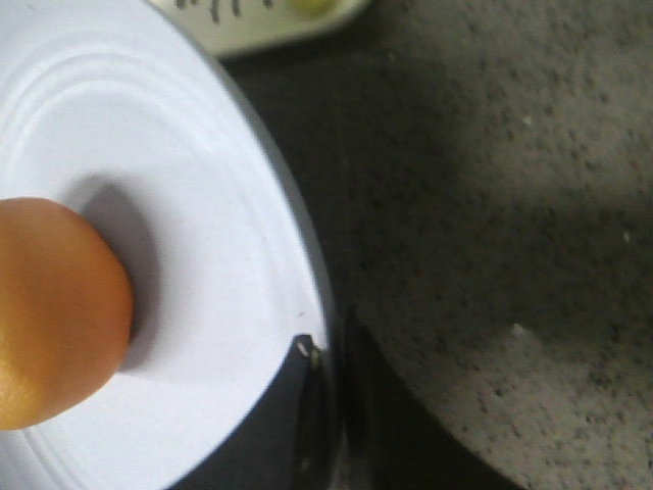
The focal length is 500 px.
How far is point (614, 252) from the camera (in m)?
0.14
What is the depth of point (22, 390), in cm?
13.4
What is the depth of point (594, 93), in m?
0.14
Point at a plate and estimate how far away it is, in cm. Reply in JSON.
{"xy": [126, 128], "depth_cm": 15.6}
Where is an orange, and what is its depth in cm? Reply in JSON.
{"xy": [66, 303], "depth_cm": 14.2}
